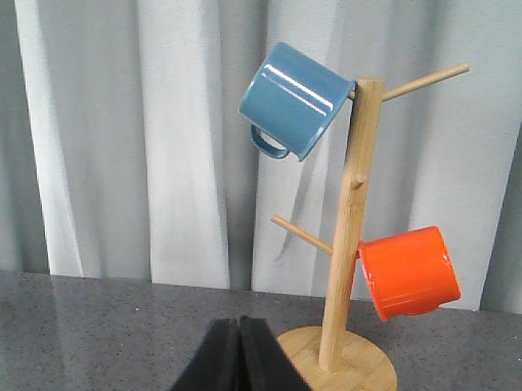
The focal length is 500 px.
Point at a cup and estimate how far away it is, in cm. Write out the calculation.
Location: (295, 96)
Opposite edges: (253, 80), (326, 128)
Span in pixels = √((326 - 253)² + (128 - 80)²) = 87 px
True span ≈ 6.7 cm
Depth = focal length · true span / span in pixels = 500 · 6.7 / 87 = 38.5 cm
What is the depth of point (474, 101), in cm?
50.6
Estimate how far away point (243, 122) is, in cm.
57.8
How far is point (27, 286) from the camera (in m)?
0.64
